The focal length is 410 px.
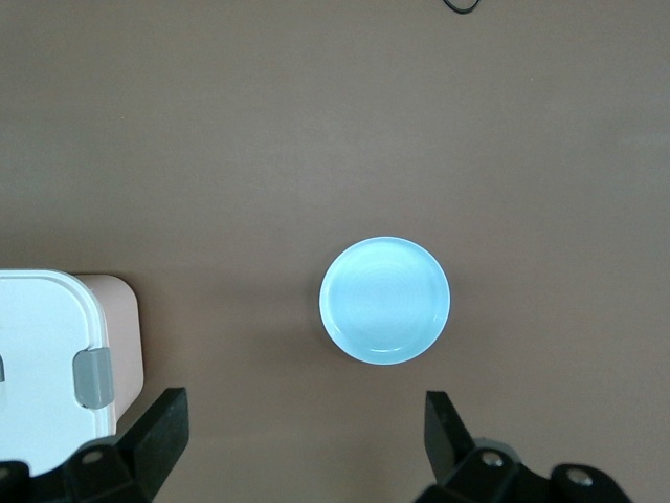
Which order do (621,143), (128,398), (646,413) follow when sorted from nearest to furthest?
(128,398)
(621,143)
(646,413)

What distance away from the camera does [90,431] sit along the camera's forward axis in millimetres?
445

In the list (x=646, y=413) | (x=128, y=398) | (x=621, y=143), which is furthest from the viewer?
(x=646, y=413)

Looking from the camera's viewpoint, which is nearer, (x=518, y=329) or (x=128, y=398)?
(x=128, y=398)

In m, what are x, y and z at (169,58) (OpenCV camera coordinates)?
(-0.233, -0.270, 0.556)

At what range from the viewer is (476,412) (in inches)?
23.94

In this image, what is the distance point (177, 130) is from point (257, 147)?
0.114 meters

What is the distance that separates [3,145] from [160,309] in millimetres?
317

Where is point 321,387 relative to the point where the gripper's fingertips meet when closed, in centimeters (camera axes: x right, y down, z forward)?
(-1.3, 14.0, 44.0)

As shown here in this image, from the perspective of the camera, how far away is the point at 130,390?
0.537 m

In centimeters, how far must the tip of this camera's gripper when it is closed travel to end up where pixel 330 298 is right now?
41.9

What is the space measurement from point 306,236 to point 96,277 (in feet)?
0.939

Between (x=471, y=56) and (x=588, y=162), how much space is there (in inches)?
8.87

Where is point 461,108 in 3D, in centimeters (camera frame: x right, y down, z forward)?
(17.3, -20.2, 56.4)

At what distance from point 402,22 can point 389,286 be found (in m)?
0.367

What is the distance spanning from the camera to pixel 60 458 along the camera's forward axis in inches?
17.60

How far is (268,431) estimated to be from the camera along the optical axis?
24.03 inches

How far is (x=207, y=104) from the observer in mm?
562

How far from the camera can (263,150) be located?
569 mm

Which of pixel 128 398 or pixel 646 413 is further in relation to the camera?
pixel 646 413

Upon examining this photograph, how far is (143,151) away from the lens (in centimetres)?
56.8

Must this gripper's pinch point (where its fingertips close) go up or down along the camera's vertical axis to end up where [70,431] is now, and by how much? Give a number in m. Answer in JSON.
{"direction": "down", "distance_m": 0.137}

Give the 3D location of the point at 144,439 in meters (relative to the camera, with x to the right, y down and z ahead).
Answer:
(-0.056, 0.054, 0.116)

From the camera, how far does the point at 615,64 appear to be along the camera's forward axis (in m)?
0.558

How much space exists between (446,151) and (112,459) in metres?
0.547

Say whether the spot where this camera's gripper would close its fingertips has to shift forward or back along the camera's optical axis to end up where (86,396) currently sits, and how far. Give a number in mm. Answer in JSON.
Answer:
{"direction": "forward", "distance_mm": 274}
